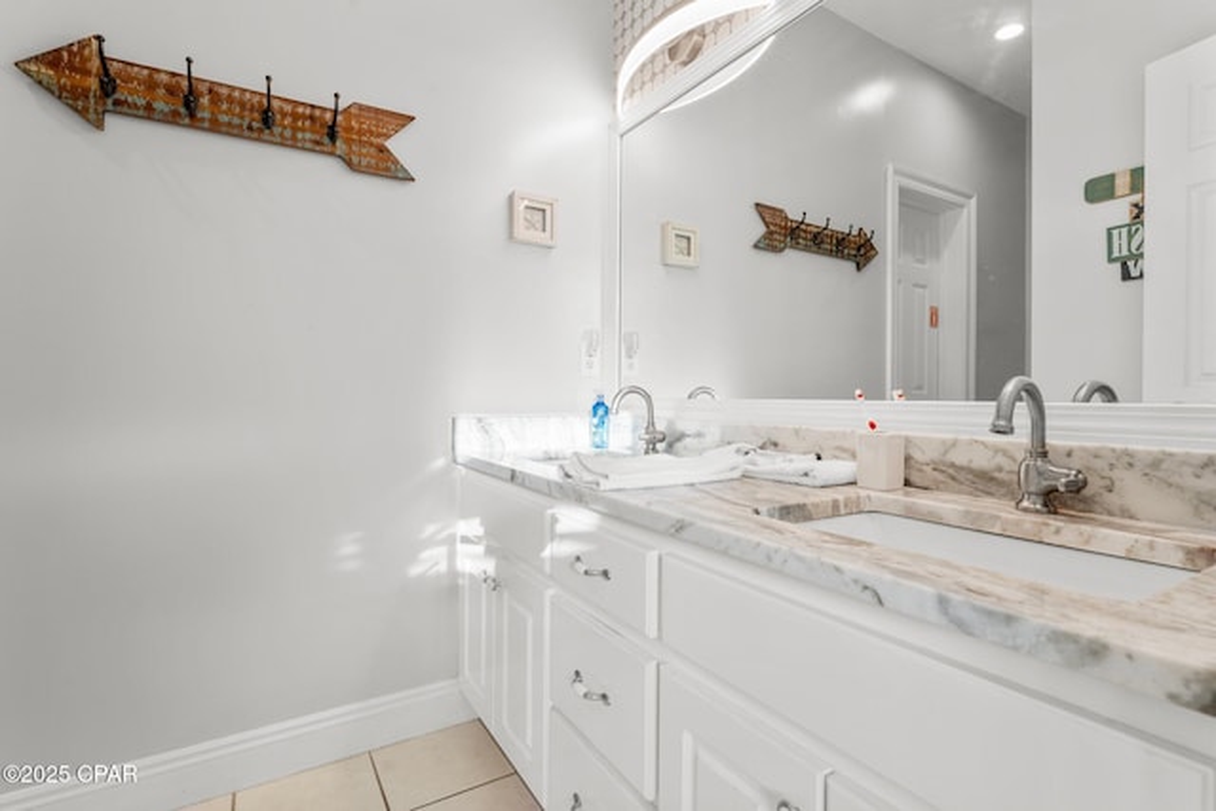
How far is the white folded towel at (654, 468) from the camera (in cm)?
121.3
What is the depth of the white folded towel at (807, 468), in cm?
121.2
